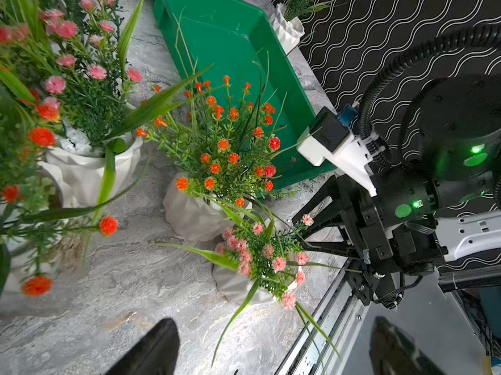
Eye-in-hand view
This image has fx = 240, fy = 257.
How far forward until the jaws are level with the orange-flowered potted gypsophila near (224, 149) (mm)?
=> roughly 135 millimeters
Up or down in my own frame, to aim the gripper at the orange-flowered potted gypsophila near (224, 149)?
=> up
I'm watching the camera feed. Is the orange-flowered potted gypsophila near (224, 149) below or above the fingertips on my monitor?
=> above
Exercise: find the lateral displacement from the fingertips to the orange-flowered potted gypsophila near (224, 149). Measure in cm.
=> 4.3 centimeters left
